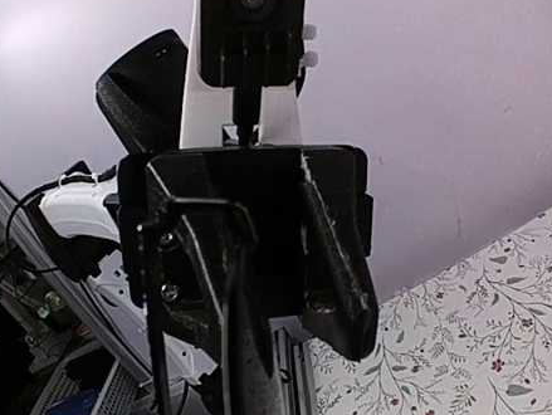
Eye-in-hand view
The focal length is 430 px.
(1) Please tell me the depth of pixel [357, 379] as seen from the camera.
Solution: 57.6 centimeters.
(2) Which is the far one, pixel [532, 315] or pixel [52, 364]?
Solution: Pixel [52, 364].
(3) Guess how far pixel [169, 298] is from the lens.
Solution: 14.6 centimeters.
